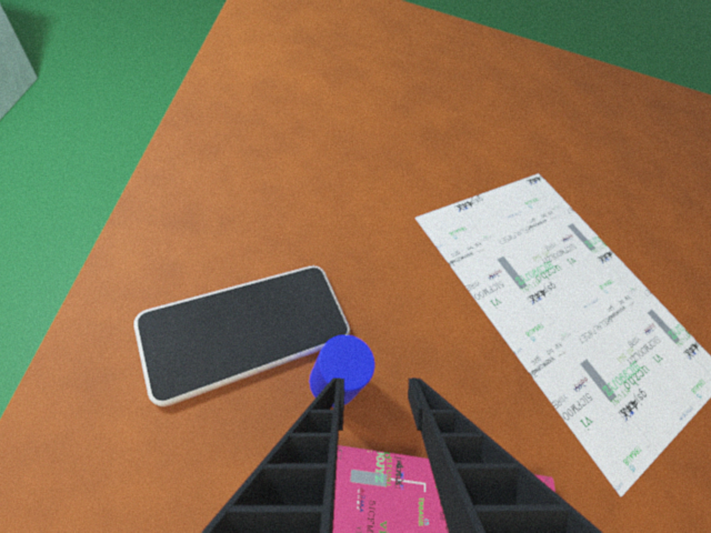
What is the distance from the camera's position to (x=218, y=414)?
0.269 m

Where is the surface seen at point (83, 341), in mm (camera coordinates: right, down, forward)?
(-193, 53, 274)

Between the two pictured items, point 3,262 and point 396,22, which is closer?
point 396,22

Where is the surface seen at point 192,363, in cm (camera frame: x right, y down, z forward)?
(-11.6, 7.0, 27.5)

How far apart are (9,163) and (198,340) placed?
120.3 centimetres

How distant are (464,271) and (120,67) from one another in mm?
1538

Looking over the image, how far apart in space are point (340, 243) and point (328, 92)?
232mm

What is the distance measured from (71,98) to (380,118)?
1.264 meters

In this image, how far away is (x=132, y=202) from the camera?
34.1 cm

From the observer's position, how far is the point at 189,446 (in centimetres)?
25.5

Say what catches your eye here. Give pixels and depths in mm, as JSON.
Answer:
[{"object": "phone", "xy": [236, 333], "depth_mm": 293}, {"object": "cylinder", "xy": [343, 363], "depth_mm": 255}]

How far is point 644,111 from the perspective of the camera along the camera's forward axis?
0.664 m

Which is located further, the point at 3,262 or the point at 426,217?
the point at 3,262

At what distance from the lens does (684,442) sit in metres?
0.341

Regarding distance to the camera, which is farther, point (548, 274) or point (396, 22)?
point (396, 22)

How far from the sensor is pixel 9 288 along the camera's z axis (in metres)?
0.904

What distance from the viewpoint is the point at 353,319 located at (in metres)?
0.330

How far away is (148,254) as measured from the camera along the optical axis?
1.046ft
